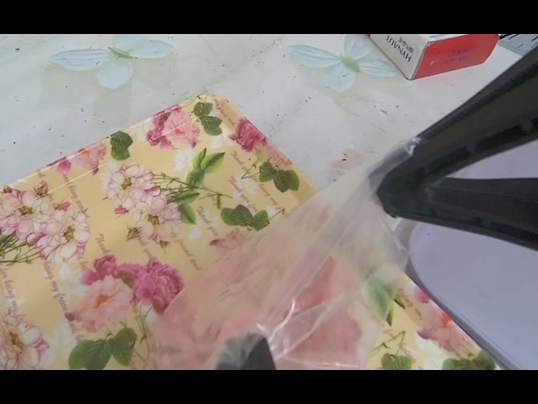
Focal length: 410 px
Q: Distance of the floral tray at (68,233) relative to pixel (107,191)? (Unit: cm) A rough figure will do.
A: Just about 4 cm.
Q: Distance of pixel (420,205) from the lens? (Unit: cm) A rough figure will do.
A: It's 14 cm away.
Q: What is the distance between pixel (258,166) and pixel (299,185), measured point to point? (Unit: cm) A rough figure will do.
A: Roughly 4 cm in a straight line.
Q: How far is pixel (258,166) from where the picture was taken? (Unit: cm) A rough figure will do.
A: Its depth is about 33 cm.
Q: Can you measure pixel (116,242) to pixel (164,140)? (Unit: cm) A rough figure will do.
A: Around 10 cm, point to point.
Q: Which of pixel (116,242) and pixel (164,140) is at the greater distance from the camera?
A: It would be pixel (164,140).
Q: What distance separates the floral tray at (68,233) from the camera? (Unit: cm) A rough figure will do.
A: Roughly 28 cm from the viewpoint.
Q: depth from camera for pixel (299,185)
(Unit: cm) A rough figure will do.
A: I'd say 32 cm.
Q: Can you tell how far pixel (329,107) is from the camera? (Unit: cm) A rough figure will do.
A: Roughly 39 cm from the viewpoint.
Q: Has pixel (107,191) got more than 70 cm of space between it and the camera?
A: Nope
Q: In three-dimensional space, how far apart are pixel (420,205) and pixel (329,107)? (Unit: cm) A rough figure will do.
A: I get 26 cm.
